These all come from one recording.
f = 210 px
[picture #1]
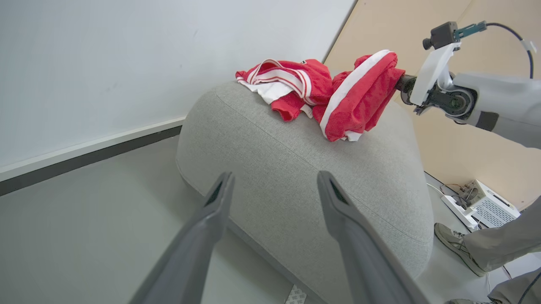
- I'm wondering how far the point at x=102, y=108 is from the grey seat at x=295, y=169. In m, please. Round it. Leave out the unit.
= 0.48
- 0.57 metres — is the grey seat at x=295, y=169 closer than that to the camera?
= yes
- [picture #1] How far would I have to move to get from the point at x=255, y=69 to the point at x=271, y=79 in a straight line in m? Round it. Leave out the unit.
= 0.05
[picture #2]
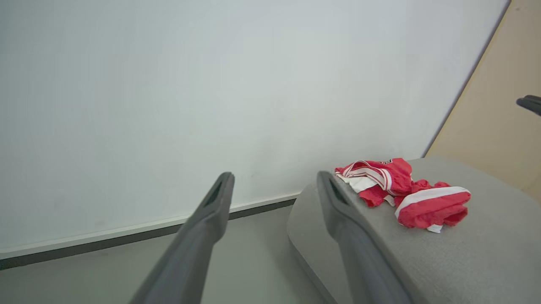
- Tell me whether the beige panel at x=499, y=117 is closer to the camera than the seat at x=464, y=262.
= no
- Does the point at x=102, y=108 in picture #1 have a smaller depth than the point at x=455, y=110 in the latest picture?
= yes
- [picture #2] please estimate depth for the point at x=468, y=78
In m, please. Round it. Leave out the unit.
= 1.28
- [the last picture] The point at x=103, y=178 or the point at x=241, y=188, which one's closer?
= point at x=103, y=178
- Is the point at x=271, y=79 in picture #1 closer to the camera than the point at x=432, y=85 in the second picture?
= yes
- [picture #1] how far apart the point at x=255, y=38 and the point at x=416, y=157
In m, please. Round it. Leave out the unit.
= 0.67
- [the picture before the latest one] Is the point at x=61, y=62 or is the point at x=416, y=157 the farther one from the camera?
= point at x=416, y=157
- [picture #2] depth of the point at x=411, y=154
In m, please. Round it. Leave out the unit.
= 1.43
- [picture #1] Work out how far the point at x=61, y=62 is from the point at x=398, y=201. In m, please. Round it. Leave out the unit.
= 0.66
